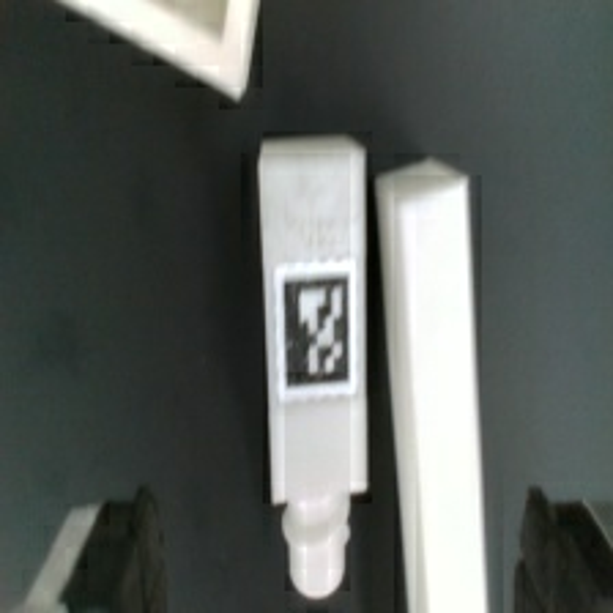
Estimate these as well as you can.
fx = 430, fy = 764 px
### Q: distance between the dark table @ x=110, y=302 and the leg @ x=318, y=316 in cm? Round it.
8 cm.

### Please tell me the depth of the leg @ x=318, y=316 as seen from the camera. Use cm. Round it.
13 cm.

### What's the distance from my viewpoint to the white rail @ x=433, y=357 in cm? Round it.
14 cm.

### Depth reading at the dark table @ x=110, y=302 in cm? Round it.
16 cm.

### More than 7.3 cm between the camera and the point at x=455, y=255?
Yep.

